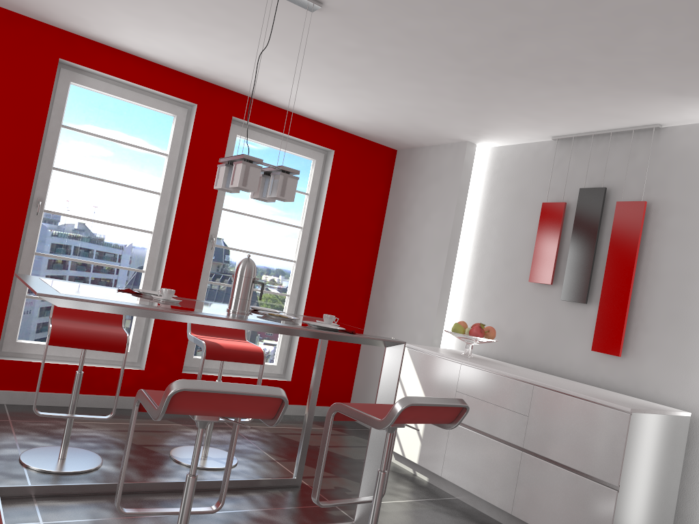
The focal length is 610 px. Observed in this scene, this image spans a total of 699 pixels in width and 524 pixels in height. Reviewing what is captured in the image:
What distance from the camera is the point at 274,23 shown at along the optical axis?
341cm

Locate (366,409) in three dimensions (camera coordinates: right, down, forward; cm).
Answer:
(7, 60, 247)

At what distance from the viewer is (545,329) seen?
171 inches

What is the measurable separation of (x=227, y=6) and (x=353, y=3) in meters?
0.76

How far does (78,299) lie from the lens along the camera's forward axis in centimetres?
219

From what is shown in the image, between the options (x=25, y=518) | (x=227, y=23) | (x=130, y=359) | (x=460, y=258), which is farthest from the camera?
(x=460, y=258)

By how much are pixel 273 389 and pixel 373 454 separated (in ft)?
4.24

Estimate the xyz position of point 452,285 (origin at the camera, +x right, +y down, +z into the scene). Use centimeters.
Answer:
(88, 20, 521)

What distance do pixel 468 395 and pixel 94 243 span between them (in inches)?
115

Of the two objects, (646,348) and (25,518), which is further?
(646,348)

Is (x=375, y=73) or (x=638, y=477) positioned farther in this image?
(x=375, y=73)

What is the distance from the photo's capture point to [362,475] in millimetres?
3080

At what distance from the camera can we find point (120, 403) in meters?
4.55

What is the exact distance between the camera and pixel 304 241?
5478 millimetres

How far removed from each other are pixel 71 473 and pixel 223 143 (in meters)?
2.72

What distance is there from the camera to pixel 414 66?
3657 millimetres

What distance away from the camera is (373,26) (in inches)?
126

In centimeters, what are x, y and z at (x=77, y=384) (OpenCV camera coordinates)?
(-149, 67, 331)

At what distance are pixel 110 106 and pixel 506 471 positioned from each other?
3727 millimetres

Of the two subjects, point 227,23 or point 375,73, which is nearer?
point 227,23

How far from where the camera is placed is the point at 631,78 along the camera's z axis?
3260 mm

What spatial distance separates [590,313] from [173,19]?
327 centimetres

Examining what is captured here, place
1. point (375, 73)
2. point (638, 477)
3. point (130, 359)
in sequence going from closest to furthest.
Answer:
point (638, 477) < point (375, 73) < point (130, 359)
